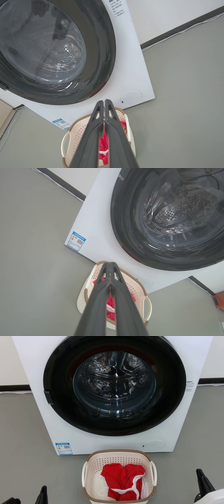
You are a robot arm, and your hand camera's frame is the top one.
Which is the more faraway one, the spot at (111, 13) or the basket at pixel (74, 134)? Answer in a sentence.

Of the spot at (111, 13) and the basket at pixel (74, 134), the more distant from the viewpoint is the basket at pixel (74, 134).

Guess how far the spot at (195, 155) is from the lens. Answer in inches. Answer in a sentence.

The spot at (195, 155) appears at a camera distance of 16.3 inches.

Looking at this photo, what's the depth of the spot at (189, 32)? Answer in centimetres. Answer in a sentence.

From where the picture was taken, the spot at (189, 32) is about 101.2 centimetres away.

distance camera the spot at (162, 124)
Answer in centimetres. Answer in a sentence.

Seen from the camera, the spot at (162, 124) lies at a depth of 54.9 centimetres.

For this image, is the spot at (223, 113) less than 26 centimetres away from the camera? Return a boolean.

False

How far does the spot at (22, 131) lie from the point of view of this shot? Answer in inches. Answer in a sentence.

In this image, the depth of the spot at (22, 131) is roughly 40.3 inches.

